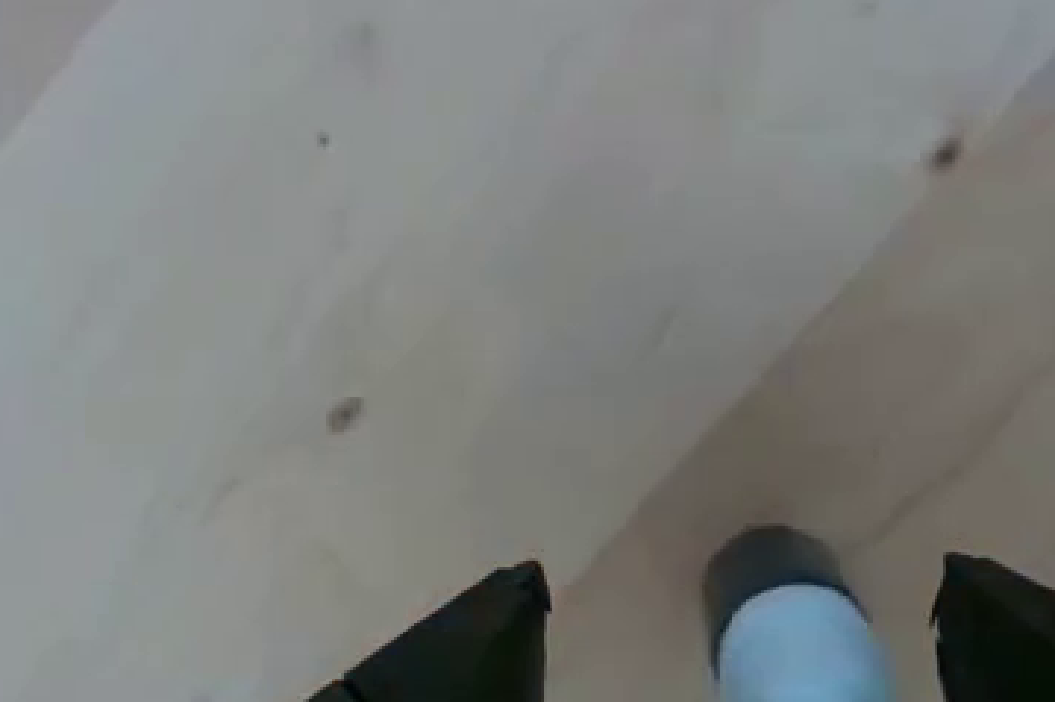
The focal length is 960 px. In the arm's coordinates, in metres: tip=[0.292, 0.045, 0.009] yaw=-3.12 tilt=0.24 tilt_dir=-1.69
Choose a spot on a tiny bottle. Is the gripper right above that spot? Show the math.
Tiny bottle: at (806, 679)
Where the gripper would land: (733, 583)
Offset right in the picture ≈ 0.005 m
Offset up in the picture ≈ -0.004 m
Picture right, in the arm's axes = (cos(yaw), sin(yaw)) = (cos(-3.12), sin(-3.12)) = (-1.000, -0.022)
Picture up, in the arm's axes = (-sin(yaw), cos(yaw)) = (0.022, -1.000)
Move = offset right × picture right + offset up × picture up = 0.005 × (-1.000, -0.022) + (-0.004) × (0.022, -1.000) = (-0.005, 0.004) m
New position = tip + move = (0.292, 0.045) + (-0.005, 0.004) = (0.287, 0.049) m
Distance to move = √((-0.005)² + 0.004²) = 0.006 m
Lined up (within 0.02 m)? 0.006 < 0.02, so yes
